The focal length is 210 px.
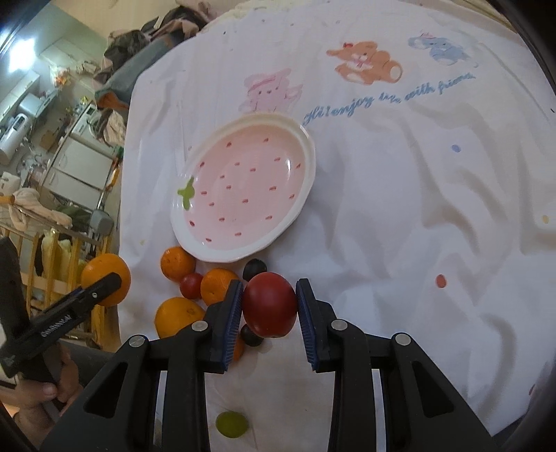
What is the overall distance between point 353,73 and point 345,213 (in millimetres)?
219

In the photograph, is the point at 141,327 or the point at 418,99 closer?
the point at 418,99

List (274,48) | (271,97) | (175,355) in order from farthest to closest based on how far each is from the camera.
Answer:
(274,48) → (271,97) → (175,355)

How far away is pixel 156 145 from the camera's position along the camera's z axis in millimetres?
367

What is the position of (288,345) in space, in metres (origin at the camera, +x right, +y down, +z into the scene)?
(0.016, 0.096, 0.164)

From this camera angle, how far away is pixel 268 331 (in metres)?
0.10

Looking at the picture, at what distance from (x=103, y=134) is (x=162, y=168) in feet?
2.18

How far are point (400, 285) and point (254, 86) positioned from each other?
0.37 m

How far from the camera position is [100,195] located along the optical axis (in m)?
1.89

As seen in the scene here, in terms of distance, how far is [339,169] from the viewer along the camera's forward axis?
200mm

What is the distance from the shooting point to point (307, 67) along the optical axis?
0.27m

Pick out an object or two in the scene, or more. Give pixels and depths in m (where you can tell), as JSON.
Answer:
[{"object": "white cloth", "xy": [399, 208], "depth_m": 0.161}, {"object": "pink strawberry-pattern plate", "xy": [243, 189], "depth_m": 0.260}, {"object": "green grape", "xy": [230, 424]}, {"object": "small red fruit", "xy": [191, 284], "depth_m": 0.221}, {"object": "dark red round fruit", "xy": [270, 304], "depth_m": 0.099}]

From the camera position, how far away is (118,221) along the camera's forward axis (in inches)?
59.66

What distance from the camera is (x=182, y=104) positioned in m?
0.40

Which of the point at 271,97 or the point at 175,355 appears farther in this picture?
the point at 271,97

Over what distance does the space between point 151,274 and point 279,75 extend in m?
0.38

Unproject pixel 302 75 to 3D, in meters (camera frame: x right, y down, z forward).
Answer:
(0.053, -0.248, 0.273)

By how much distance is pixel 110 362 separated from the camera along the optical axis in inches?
1.91
